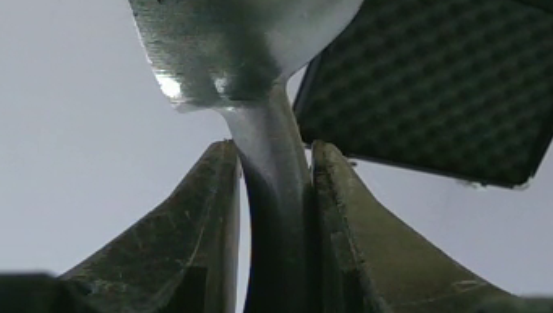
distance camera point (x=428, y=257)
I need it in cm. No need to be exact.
around 9 cm
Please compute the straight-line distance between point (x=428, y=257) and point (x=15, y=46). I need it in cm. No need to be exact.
around 57 cm
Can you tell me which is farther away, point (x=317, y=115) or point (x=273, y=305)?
point (x=317, y=115)
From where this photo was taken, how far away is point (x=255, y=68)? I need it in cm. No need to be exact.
around 11 cm
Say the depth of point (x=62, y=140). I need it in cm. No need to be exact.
around 64 cm
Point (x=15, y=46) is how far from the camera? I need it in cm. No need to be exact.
around 59 cm
